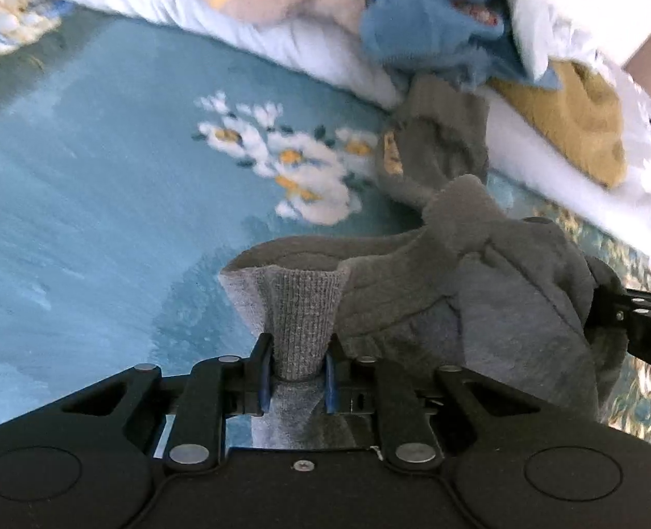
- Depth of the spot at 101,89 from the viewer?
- The camera is 13 inches from the spot at 101,89.
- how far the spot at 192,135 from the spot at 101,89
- 5 inches or so.
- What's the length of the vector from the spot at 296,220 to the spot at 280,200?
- It's about 1 inch.
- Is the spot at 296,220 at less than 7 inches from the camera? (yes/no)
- no
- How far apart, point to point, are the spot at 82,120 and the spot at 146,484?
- My estimate is 14 inches.
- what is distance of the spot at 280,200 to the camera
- 13 inches.
